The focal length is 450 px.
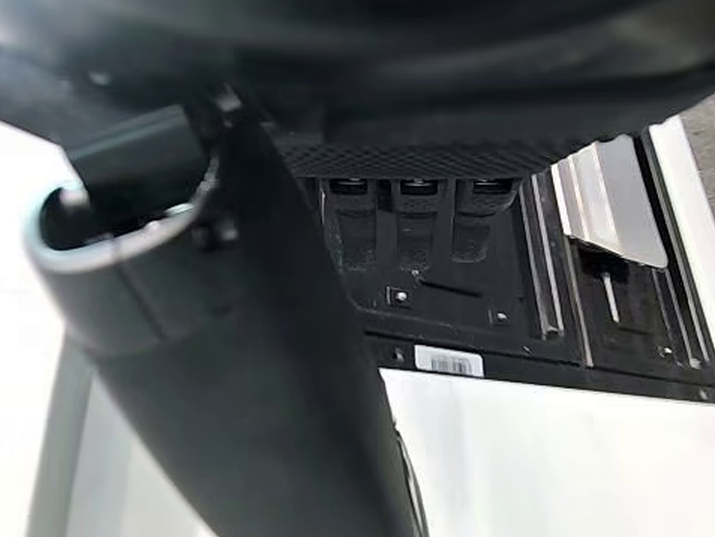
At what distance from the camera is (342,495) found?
0.188 feet

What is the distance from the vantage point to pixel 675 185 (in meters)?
0.621

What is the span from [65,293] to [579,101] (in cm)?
5.9

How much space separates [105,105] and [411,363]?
248 mm

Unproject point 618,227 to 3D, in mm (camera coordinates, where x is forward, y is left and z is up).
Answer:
(482, -284, 45)

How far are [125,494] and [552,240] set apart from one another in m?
0.381

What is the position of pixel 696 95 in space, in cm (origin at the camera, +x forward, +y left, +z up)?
(5.6, -4.3, 2.2)

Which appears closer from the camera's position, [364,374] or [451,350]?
[364,374]

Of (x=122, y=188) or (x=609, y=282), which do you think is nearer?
(x=122, y=188)

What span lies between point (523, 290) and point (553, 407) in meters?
0.097

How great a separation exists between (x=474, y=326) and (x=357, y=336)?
0.274 m

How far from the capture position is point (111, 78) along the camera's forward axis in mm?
52

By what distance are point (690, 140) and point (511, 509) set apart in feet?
2.419

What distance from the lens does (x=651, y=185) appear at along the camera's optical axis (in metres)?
0.569

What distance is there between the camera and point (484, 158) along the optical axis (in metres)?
0.079

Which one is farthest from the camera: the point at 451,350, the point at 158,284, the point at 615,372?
the point at 615,372

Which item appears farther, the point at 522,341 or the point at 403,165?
the point at 522,341

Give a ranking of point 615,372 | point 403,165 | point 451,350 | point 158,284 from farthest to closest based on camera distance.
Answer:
point 615,372, point 451,350, point 403,165, point 158,284

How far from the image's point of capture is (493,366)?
31.3 cm

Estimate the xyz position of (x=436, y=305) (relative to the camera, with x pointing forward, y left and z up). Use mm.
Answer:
(314, -56, -26)

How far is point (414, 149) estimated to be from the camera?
76mm

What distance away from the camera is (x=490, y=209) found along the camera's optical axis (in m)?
0.129

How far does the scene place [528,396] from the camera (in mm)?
317
